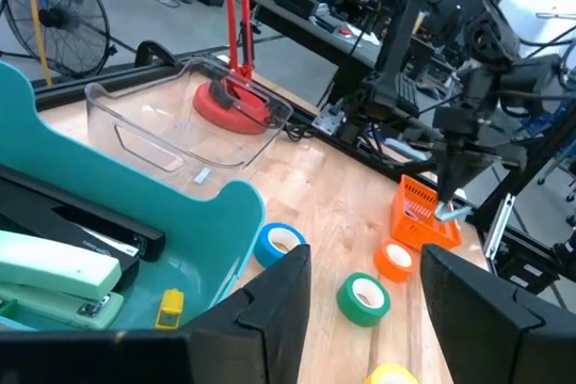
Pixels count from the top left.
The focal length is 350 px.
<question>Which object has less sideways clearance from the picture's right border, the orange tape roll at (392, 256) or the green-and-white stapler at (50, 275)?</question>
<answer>the orange tape roll</answer>
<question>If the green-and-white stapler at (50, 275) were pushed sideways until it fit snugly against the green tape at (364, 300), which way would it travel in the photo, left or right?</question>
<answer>right</answer>
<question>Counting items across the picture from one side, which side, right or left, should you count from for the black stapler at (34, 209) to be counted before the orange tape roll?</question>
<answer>left</answer>
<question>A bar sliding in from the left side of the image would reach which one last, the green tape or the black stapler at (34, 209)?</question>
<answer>the green tape</answer>
